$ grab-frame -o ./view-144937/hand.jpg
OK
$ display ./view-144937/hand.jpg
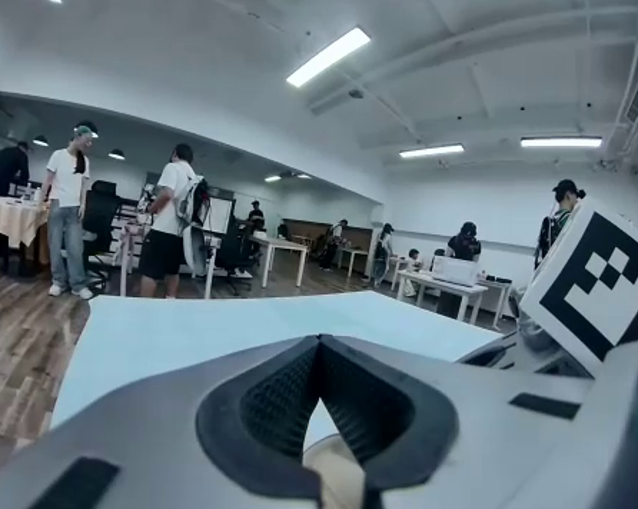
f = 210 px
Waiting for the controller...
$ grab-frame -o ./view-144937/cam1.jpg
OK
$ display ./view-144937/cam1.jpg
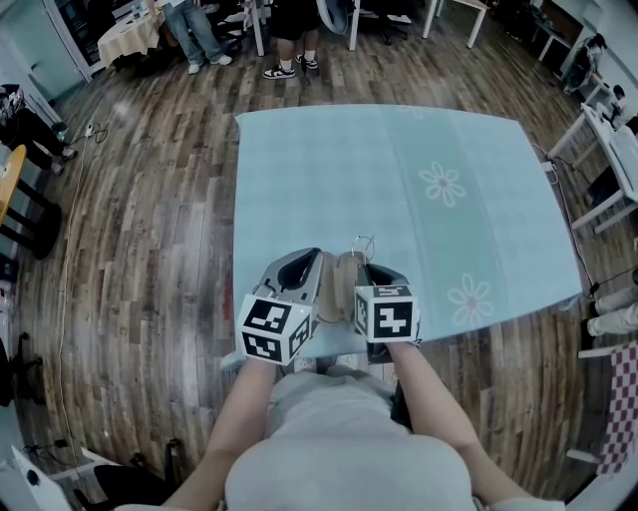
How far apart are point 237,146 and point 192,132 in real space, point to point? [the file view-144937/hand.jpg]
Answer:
0.72 meters.
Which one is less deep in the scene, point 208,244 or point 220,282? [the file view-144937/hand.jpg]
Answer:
Point 208,244.
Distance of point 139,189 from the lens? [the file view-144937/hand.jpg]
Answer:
4.58 meters.
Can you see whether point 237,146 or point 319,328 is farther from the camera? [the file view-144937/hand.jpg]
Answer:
Point 237,146.
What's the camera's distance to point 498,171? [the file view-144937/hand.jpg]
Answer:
3.48 meters.
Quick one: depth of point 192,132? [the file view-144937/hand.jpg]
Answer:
2.50 meters.
